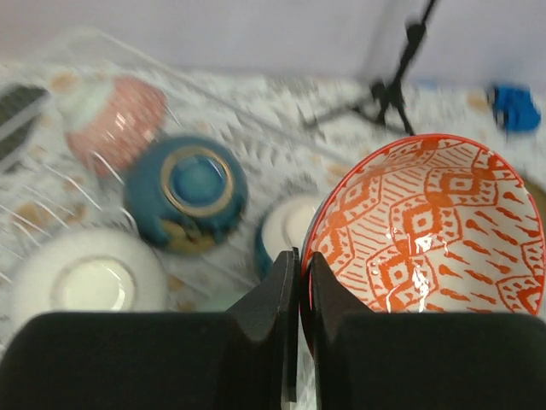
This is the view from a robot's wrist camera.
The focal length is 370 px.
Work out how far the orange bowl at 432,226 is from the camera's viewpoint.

About 179mm.

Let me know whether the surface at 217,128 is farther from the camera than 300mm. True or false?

True.

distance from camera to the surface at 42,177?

About 449mm.

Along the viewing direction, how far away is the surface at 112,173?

About 377mm.

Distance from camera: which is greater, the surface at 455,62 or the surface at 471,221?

The surface at 455,62.

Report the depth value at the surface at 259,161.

About 481mm.

